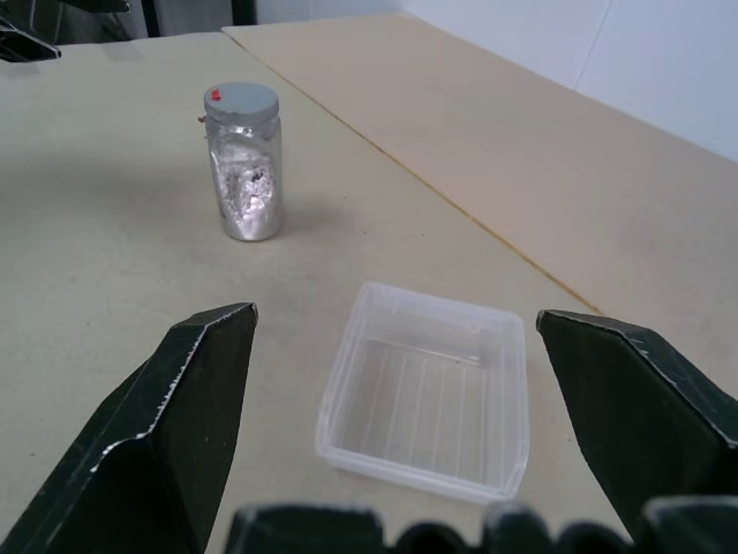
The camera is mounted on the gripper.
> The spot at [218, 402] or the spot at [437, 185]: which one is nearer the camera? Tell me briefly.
Going with the spot at [218, 402].
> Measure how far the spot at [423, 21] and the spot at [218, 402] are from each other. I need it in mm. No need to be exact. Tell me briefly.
approx 1004 mm
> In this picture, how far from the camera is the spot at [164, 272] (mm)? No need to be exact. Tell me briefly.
Looks like 332 mm.
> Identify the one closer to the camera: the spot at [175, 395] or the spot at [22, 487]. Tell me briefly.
The spot at [175, 395] is closer.
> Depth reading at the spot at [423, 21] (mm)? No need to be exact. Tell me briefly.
I'd say 915 mm.
